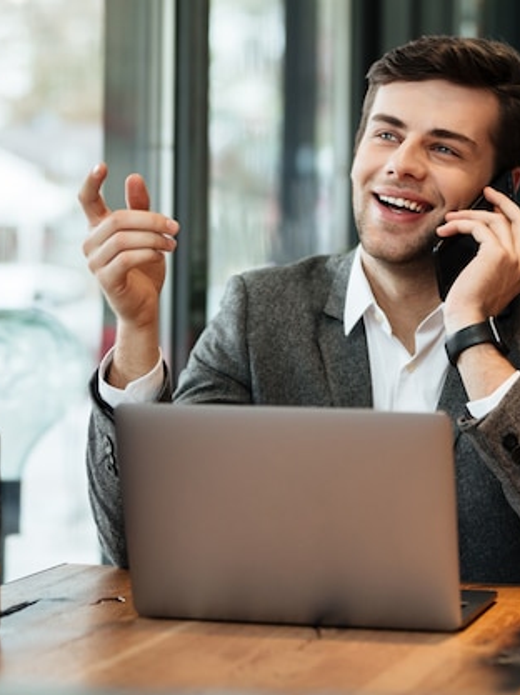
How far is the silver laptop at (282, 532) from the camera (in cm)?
223.2
